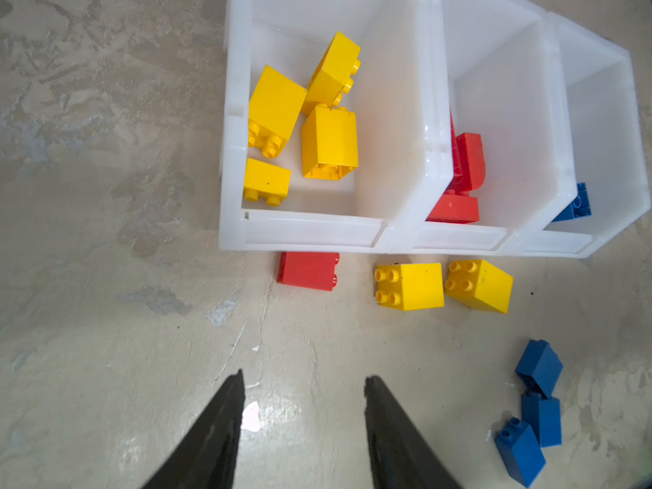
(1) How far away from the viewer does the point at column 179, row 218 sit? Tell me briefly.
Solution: Close to 17.5 cm.
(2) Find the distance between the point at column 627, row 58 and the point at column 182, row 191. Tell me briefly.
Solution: Roughly 39.3 cm.
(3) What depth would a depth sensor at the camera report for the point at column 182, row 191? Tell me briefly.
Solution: I'd say 17.7 cm.
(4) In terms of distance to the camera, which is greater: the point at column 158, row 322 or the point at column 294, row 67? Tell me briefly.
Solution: The point at column 294, row 67.
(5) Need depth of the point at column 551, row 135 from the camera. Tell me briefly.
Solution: It's 21.1 cm away.
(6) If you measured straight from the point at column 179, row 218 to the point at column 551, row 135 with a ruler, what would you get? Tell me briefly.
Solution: The distance is about 27.3 cm.
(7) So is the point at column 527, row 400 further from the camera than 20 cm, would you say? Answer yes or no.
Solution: yes
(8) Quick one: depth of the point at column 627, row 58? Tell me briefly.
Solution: Looks like 25.8 cm.
